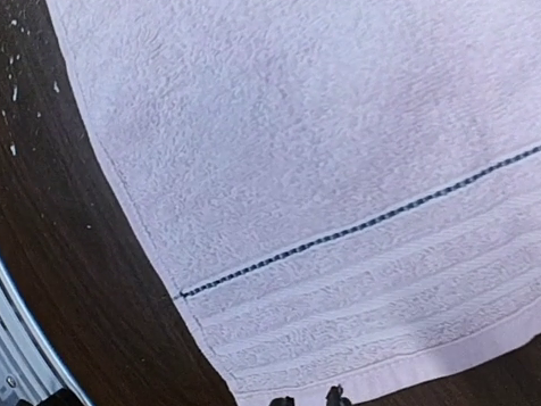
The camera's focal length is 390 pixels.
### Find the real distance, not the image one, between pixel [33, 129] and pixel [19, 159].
~2.3 centimetres

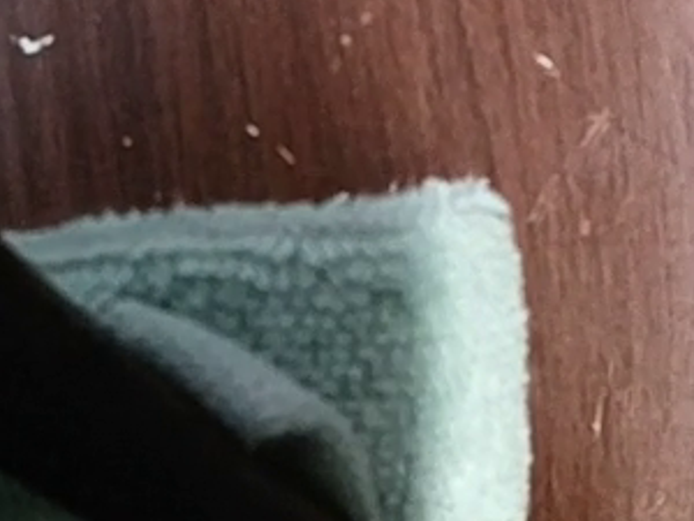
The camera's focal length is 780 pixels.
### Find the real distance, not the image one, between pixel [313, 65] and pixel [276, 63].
~0.5 centimetres

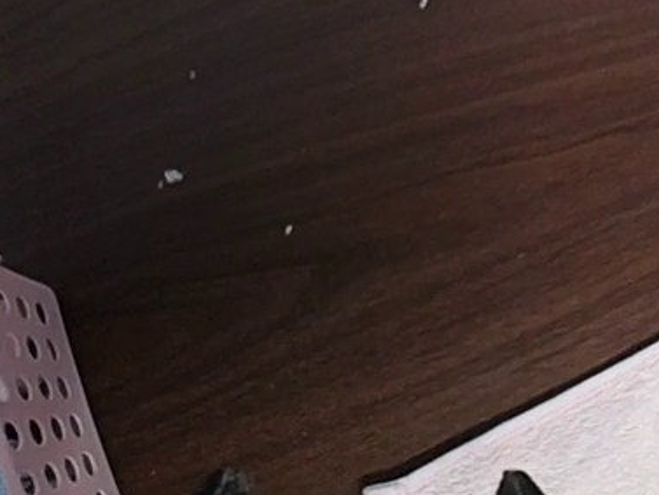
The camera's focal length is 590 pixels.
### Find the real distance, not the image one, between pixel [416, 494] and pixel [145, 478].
~10.6 centimetres

